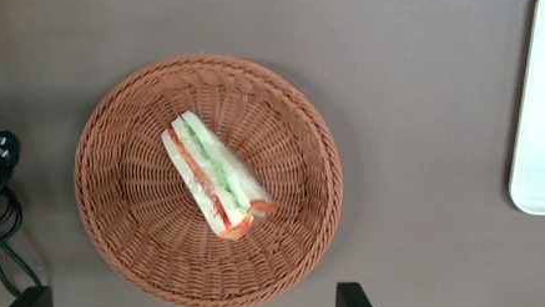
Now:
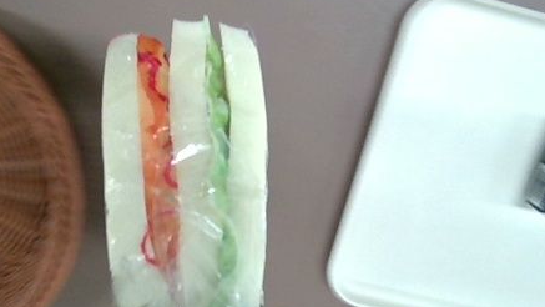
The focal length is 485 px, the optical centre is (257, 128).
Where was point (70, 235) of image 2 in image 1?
[338, 198]
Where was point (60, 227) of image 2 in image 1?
[330, 194]
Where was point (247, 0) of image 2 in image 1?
[421, 15]
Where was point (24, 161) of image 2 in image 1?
[285, 158]
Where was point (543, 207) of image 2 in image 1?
out of view
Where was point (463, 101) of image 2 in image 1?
out of view
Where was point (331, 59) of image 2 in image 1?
[486, 42]
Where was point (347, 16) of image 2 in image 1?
[493, 11]
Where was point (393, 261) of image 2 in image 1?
out of view
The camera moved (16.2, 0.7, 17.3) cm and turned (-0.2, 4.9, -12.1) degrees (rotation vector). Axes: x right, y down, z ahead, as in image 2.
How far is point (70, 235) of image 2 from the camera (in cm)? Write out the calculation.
Match in image 1: (338, 198)
Lens distortion: small
Without the rotation = (338, 198) rotated by (0.2, -4.9, 12.1) degrees = (280, 207)
Shift in x = 280 − 70 = 210 px
Pixels from centre = 280 − 257 = 23 px
Depth = (focal length × move right − pixels from centre × move ahead) / shift = (485 × 16.2 − 23 × 17.3) / 210 = (7857 − 397.9) / 210 = 7459.1 / 210 = 35.5 cm
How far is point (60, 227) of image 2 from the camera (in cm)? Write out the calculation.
Match in image 1: (330, 194)
Lens distortion: small
Without the rotation = (330, 194) rotated by (0.2, -4.9, 12.1) degrees = (273, 201)
Shift in x = 273 − 60 = 213 px
Pixels from centre = 273 − 257 = 16 px
Depth = (focal length × move right − pixels from centre × move ahead) / shift = (485 × 16.2 − 16 × 17.3) / 213 = (7857 − 276.8) / 213 = 7580.2 / 213 = 35.6 cm
